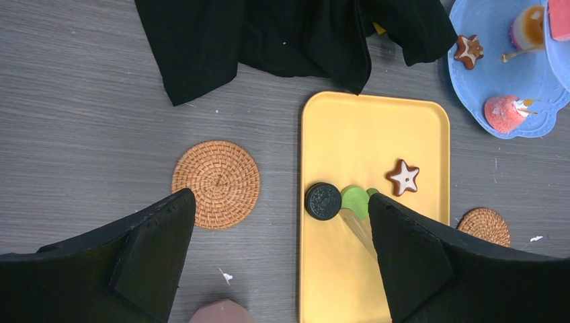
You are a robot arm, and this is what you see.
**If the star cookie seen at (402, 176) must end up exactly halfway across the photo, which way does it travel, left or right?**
left

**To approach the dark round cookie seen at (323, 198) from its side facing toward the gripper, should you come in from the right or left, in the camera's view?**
left

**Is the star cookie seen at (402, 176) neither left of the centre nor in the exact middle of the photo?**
yes

